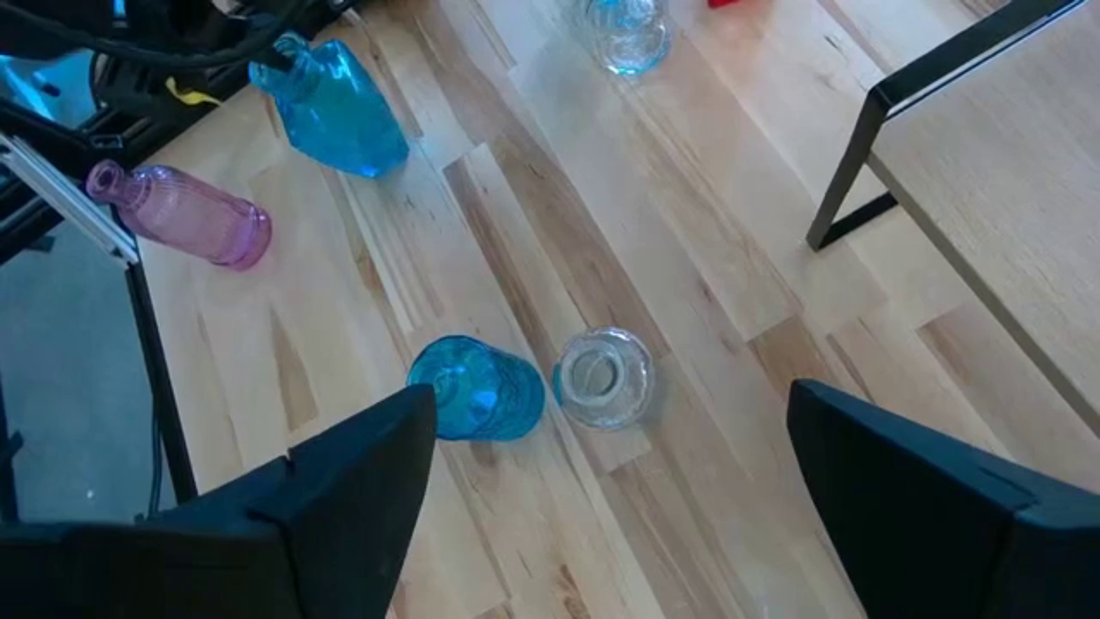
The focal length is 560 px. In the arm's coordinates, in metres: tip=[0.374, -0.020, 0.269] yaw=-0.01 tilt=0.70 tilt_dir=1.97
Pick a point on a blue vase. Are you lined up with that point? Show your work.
Blue vase: pixel (341, 126)
Spot straight below the gripper: (715, 447)
Error right in the picture ≈ -0.240 m
Error up in the picture ≈ 0.225 m
Picture right, in the arm's axes = (cos(yaw), sin(yaw)) = (cos(-0.01), sin(-0.01)) = (1.000, -0.010)
Picture up, in the arm's axes = (-sin(yaw), cos(yaw)) = (0.010, 1.000)
Move = error right × picture right + error up × picture up = -0.240 × (1.000, -0.010) + 0.225 × (0.010, 1.000) = (-0.238, 0.227) m
Goal = tip + move = (0.374, -0.020) + (-0.238, 0.227) = (0.136, 0.207) m
Length of the move = √((-0.238)² + 0.227²) = 0.329 m
Lined up (within 0.02 m)? 0.329 ≥ 0.02, so no
